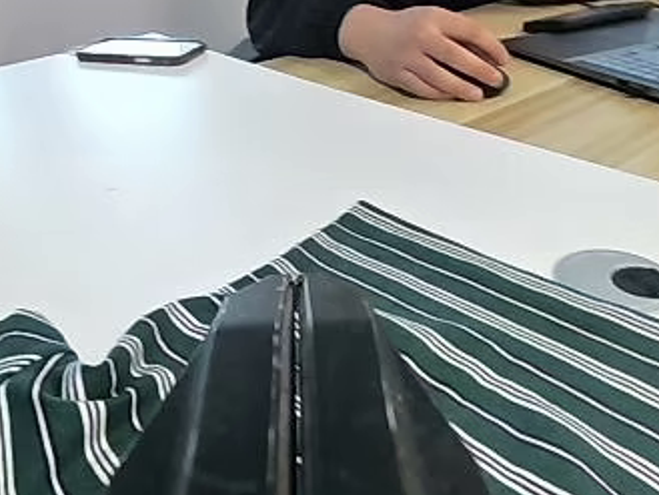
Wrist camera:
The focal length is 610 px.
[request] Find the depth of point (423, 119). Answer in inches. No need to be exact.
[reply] 21 in
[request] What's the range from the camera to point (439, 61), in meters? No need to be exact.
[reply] 0.60 m
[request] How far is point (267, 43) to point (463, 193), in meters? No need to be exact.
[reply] 0.46 m
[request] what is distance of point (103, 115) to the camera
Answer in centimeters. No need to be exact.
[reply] 58 cm
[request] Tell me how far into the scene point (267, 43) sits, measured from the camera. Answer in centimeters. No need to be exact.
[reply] 78 cm
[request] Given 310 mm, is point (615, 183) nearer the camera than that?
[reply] no
